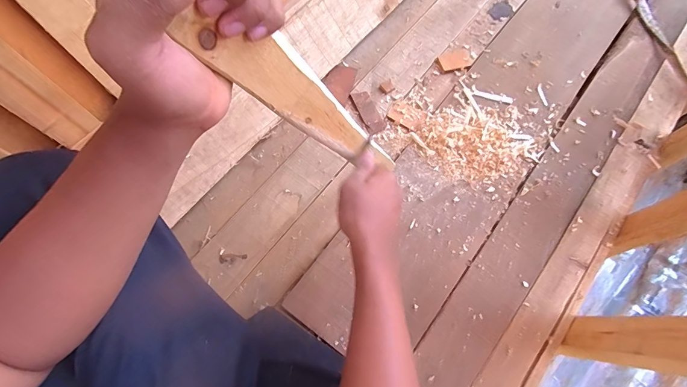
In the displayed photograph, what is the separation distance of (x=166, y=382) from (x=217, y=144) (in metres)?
0.349

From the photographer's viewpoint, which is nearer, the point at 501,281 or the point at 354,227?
the point at 354,227

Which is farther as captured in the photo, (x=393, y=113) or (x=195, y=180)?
(x=393, y=113)

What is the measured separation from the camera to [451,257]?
54.5 centimetres

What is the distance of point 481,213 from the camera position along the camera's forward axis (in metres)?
0.569

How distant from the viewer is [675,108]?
65.6 centimetres

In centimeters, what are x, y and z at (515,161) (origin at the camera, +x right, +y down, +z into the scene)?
(30.3, -5.7, 60.0)

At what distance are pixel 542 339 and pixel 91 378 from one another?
56.3 centimetres

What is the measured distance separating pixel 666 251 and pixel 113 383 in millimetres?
1278

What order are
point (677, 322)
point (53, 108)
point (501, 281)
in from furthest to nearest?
point (501, 281), point (53, 108), point (677, 322)

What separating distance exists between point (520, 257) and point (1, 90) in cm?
71.2

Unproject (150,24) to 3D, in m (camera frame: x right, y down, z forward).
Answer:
(-0.086, -0.076, 0.153)

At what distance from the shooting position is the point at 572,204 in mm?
574

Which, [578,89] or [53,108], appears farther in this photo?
[578,89]

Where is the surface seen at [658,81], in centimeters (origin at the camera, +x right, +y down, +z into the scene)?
(62.4, -22.3, 67.5)

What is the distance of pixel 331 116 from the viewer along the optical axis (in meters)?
0.335

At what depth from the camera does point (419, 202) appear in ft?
1.882

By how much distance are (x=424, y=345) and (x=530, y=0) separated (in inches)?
29.37

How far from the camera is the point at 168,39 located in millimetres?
172

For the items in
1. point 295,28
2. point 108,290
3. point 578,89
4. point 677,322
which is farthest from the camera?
point 578,89

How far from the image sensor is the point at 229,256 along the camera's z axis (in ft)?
1.786

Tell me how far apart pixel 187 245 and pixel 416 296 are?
1.218ft

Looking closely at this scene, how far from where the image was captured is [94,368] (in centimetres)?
30.9
